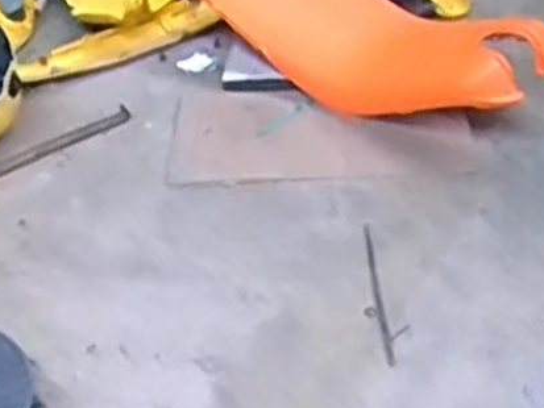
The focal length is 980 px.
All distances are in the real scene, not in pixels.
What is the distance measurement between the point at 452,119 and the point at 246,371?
50.1 cm

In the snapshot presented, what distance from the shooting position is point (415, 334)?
123.4 cm

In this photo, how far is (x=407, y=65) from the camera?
1.47 meters

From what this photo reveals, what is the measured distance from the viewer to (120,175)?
1519mm

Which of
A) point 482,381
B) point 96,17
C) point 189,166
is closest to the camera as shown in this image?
point 482,381

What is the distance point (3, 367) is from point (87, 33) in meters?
0.75

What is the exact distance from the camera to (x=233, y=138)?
1533 millimetres

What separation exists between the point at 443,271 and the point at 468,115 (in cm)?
27.7

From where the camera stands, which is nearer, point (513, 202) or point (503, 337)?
point (503, 337)

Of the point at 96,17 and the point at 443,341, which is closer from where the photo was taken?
the point at 443,341

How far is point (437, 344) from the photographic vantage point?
1220 millimetres

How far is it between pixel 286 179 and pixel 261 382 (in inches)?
13.86

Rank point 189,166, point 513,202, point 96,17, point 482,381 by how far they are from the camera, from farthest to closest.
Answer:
point 96,17, point 189,166, point 513,202, point 482,381

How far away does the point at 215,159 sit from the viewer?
59.47 inches

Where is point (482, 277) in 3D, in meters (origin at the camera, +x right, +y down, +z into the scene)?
(0.276, 0.096, 1.275)

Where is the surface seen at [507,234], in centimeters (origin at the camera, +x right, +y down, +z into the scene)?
(31.9, 4.2, 131.4)

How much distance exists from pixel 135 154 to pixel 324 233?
349mm

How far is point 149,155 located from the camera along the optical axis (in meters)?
1.53

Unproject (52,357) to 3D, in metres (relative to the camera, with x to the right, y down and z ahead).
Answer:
(-0.277, 0.193, 1.269)

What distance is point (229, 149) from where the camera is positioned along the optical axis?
152.3 centimetres

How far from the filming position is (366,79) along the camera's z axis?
1.51m

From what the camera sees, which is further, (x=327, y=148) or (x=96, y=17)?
(x=96, y=17)

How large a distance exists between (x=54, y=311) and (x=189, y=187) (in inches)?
11.16
